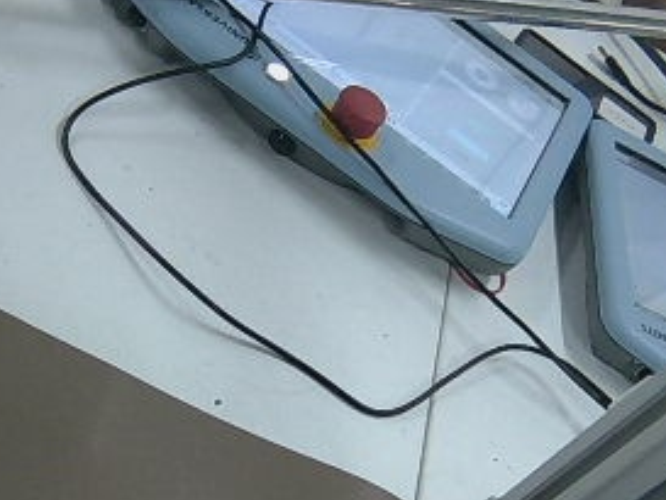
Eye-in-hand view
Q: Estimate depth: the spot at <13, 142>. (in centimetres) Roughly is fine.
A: It's about 56 cm away.
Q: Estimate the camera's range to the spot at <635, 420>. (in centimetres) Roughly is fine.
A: Close to 32 cm.
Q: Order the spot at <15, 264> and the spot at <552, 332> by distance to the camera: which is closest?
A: The nearer one is the spot at <15, 264>.
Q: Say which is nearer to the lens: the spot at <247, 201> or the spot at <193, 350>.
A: The spot at <193, 350> is nearer.
